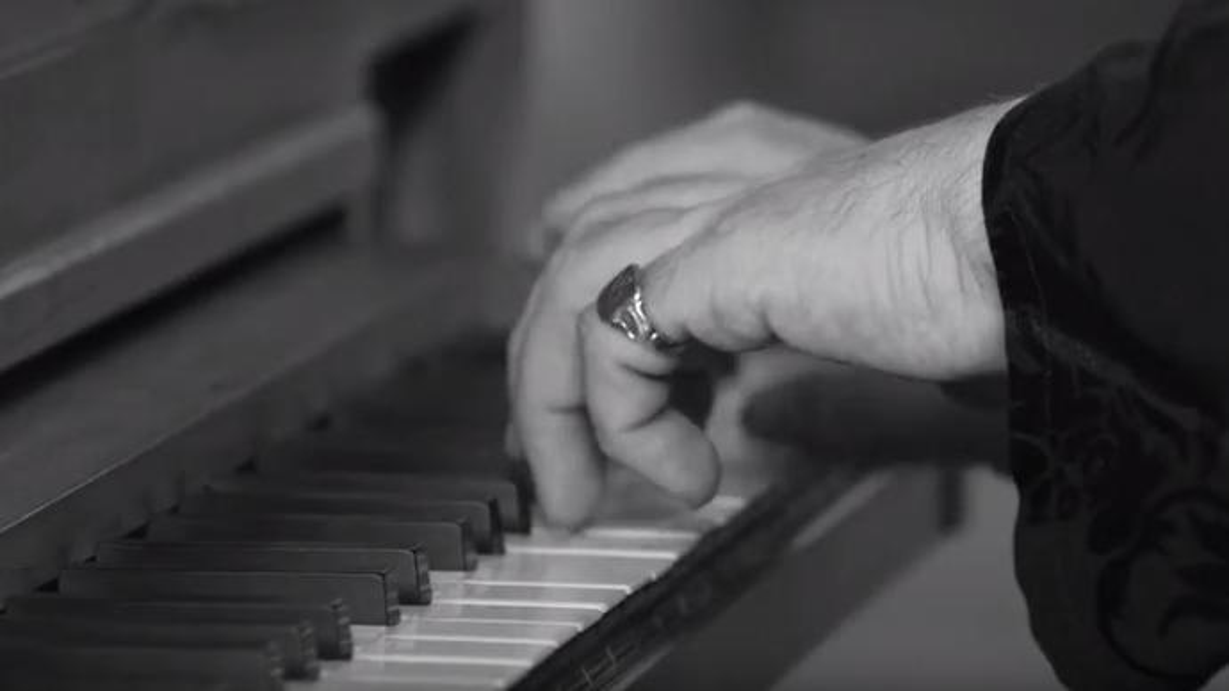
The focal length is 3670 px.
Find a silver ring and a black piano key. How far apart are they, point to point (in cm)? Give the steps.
Silver ring: at (631, 310), depth ≈ 83.3 cm
Black piano key: at (237, 588), depth ≈ 79.2 cm
Offset across the image ≈ 10.4 cm
Depth offset = 83.3 - 79.2 = 4.1 cm
Total distance = sqrt(offset across the image^2 + depth offset^2) = sqrt(10.4^2 + 4.1^2) = 11.2 cm
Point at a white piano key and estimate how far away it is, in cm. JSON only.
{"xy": [563, 569], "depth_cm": 83.8}
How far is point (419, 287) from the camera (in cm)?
101.7
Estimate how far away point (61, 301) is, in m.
0.856
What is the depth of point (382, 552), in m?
0.806
